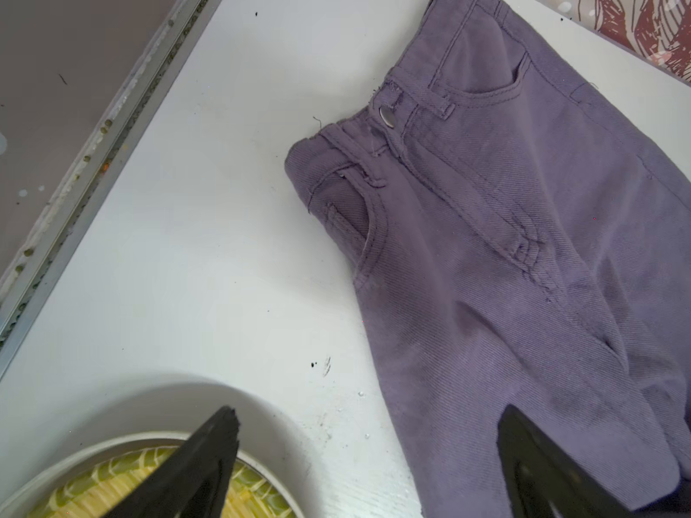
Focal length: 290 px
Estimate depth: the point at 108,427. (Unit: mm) 197 mm.
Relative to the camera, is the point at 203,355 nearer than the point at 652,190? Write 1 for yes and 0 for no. 1
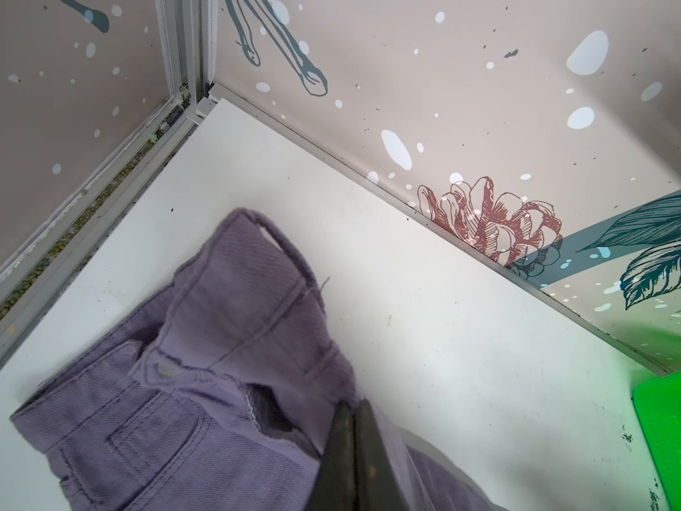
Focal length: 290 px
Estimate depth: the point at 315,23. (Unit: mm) 292 mm.
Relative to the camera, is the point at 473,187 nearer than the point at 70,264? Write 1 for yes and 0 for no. 0
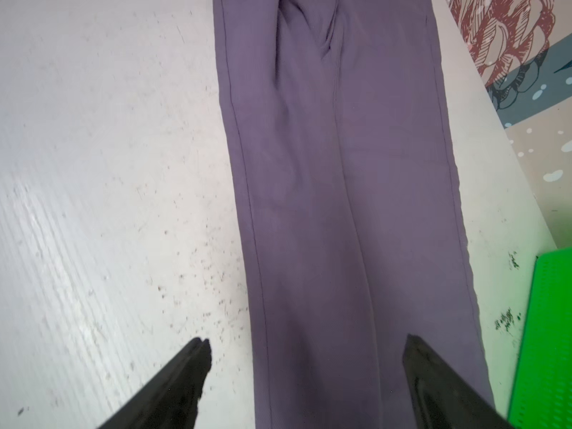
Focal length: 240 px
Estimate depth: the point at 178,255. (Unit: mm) 215 mm.
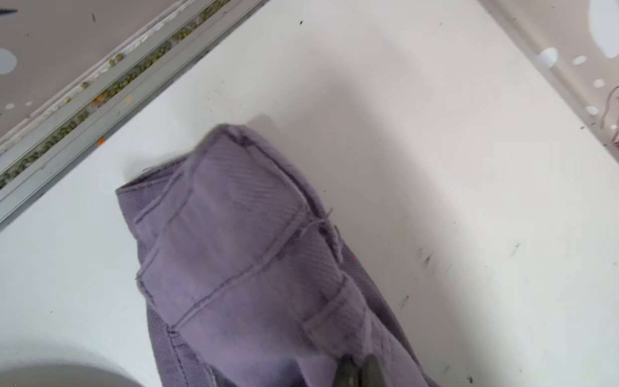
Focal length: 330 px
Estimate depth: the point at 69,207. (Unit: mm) 249 mm.
